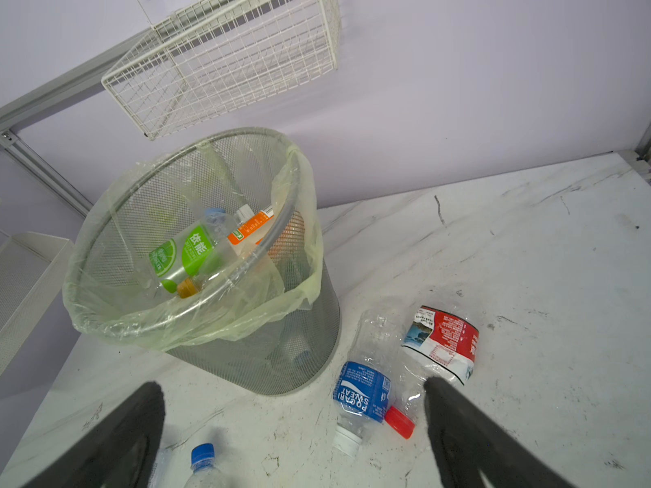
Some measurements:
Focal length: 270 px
What's the distance between the gripper's fingertips and the crushed red-label bottle seen at <441, 343>? (in centimetres) Leave out the unit. 32.5
I need to know whether the blue-label bottle seen at <362, 392> is less than 60cm from the hand's fingertips. Yes
